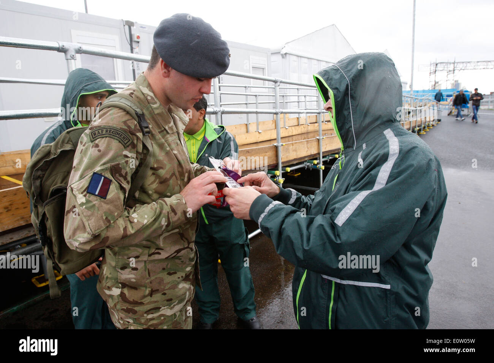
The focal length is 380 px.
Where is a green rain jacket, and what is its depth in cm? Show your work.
Location: (362, 211)
Opposite edges: (354, 327), (374, 52)
Apparent size = sqrt((374 - 354)^2 + (327 - 52)^2) = 276 px
Real size ≈ 86.9 cm
Depth = focal length * real size / apparent size = 380 * 86.9 / 276 = 119.6 cm
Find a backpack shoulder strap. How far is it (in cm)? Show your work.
Location: (144, 130)
Opposite edges: (123, 93), (143, 181)
Apparent size = sqrt((143 - 123)^2 + (181 - 93)^2) = 90 px
Real size ≈ 26.8 cm
Depth = focal length * real size / apparent size = 380 * 26.8 / 90 = 113.2 cm
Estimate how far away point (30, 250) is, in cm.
185.6
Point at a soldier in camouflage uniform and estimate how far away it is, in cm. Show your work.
Location: (163, 194)
Opposite edges: (126, 328), (175, 14)
Apparent size = sqrt((175 - 126)^2 + (328 - 14)^2) = 318 px
Real size ≈ 100.0 cm
Depth = focal length * real size / apparent size = 380 * 100.0 / 318 = 119.5 cm
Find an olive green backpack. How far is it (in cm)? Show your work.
Location: (54, 193)
Opposite edges: (50, 297), (113, 95)
Apparent size = sqrt((113 - 50)^2 + (297 - 95)^2) = 212 px
Real size ≈ 67.5 cm
Depth = focal length * real size / apparent size = 380 * 67.5 / 212 = 121.0 cm
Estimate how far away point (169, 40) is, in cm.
109.8
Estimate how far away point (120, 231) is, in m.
1.078
